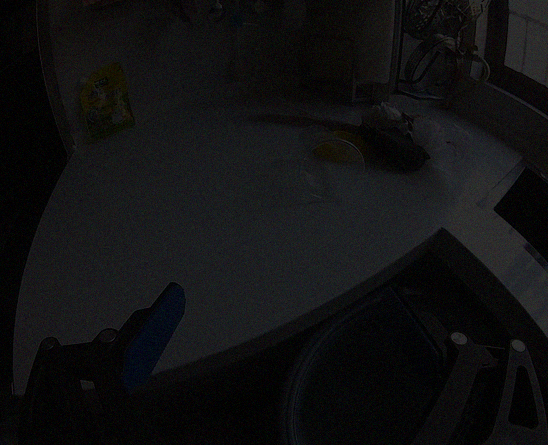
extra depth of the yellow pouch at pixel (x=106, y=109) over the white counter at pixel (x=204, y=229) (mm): 204
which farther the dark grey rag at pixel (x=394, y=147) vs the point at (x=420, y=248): dark grey rag at pixel (x=394, y=147)
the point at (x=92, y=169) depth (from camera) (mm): 359
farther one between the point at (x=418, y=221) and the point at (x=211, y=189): point at (x=211, y=189)
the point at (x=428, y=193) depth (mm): 269
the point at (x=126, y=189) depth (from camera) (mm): 301
